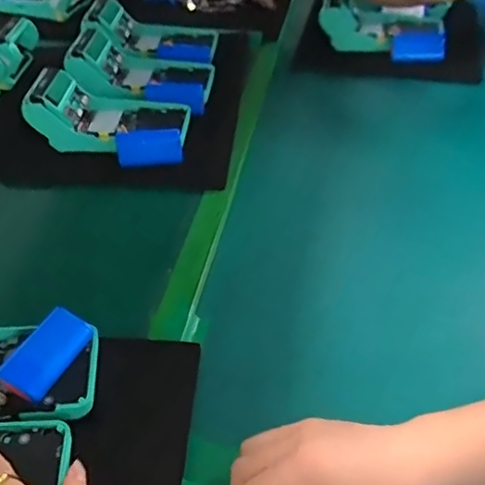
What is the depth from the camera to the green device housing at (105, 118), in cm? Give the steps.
Edge pixels: (23, 96), (183, 144)
Real span across the view ≈ 18.3 cm
Span in pixels = √((183 - 23)² + (144 - 96)²) = 167 px
Focal length ≈ 540 px
Distance from the camera = focal length · real span / span in pixels = 540 · 18.3 / 167 = 59.2 cm
